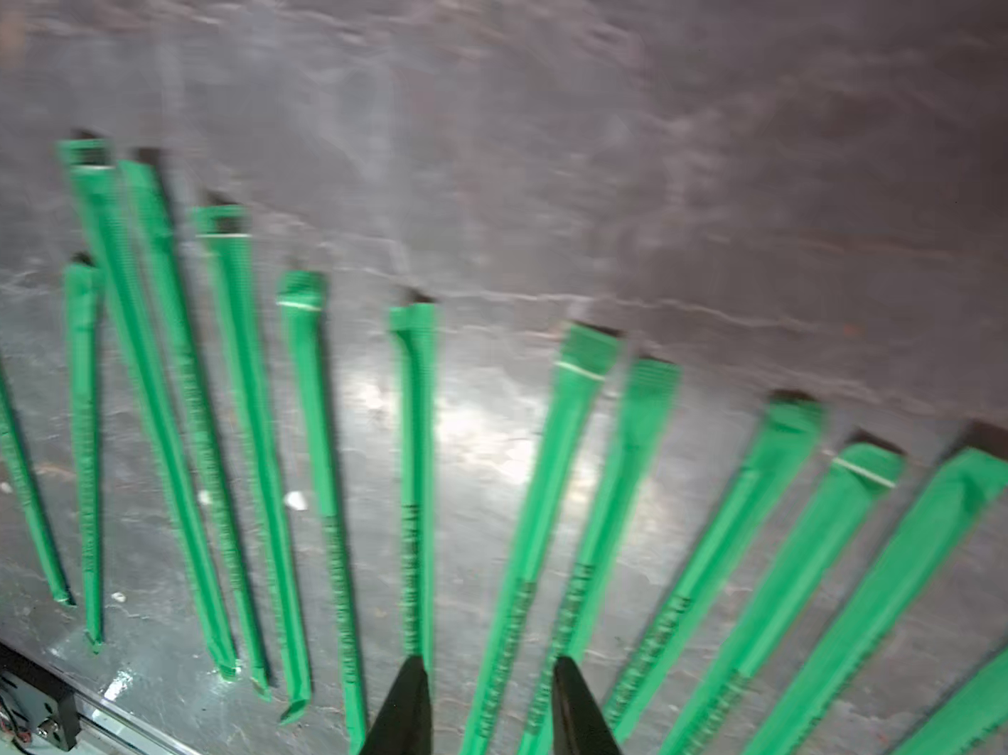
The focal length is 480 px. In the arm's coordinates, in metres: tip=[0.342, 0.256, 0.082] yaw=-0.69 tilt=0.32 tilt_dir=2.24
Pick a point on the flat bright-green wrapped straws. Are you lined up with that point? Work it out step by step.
Flat bright-green wrapped straws: pixel (414, 480)
Where the gripper would land: (562, 498)
Error right in the image ~ -0.052 m
Error up in the image ~ -0.001 m
Image right, in the arm's axes = (cos(yaw), sin(yaw)) = (cos(-0.69), sin(-0.69)) = (0.771, -0.637)
Image up, in the arm's axes = (-sin(yaw), cos(yaw)) = (0.637, 0.771)
Move = error right * image right + error up * image up = -0.052 * (0.771, -0.637) + (-0.001) * (0.637, 0.771) = (-0.041, 0.032) m
New position = tip + move = (0.342, 0.256) + (-0.041, 0.032) = (0.301, 0.288) m
Distance to move = sqrt((-0.041)**2 + 0.032**2) = 0.052 m
Lined up (within 0.02 m)? 0.052 >= 0.02, so no
